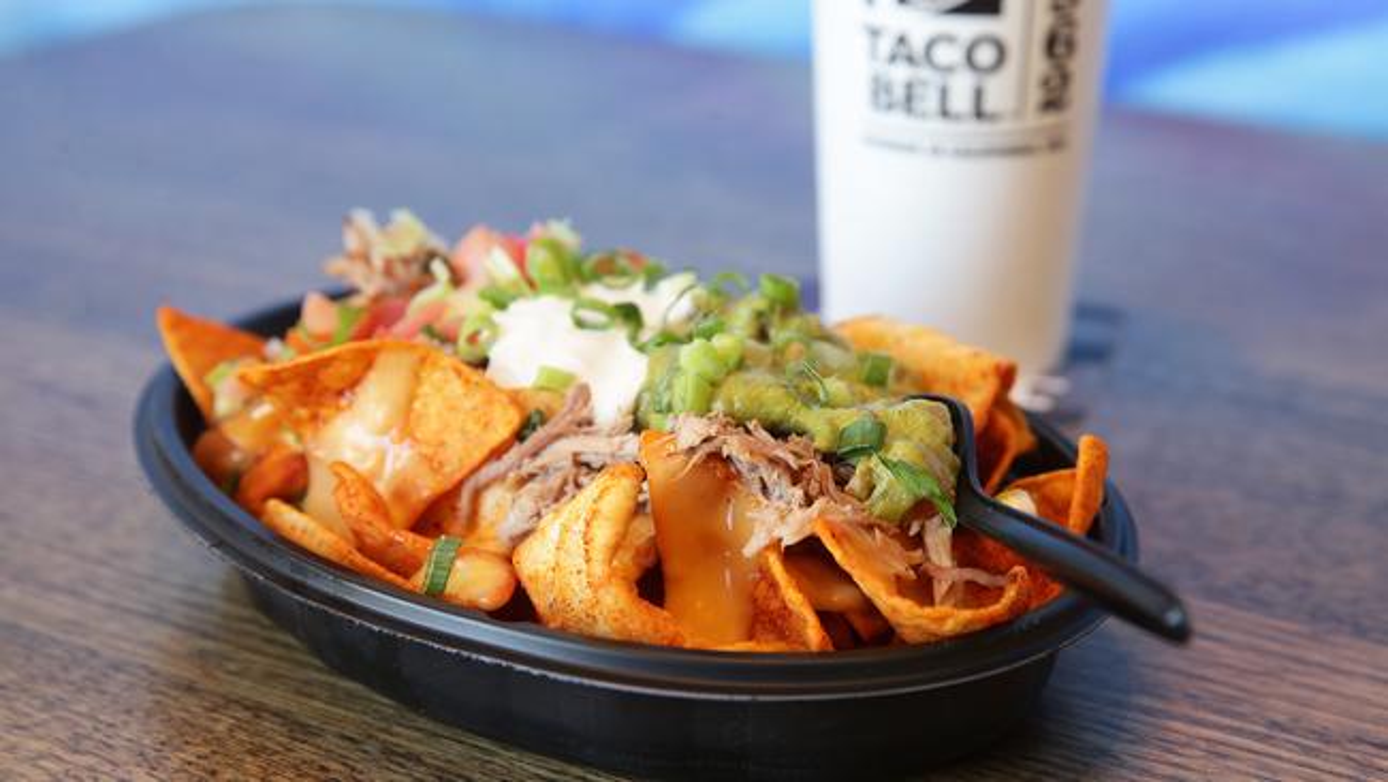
Side to side, the width of the seasoned chip at (389, 419) is about 0.045 meters.
The Euclidean distance from the seasoned chip at (389, 419) to the black plastic fork at (1062, 545) measures 0.190 meters.
Measured from the camera, the black plastic fork at (1062, 545) is 0.554 meters away.
Looking at the seasoned chip at (389, 419) and the bowl rim at (586, 652), what sits nearer the lens is the bowl rim.
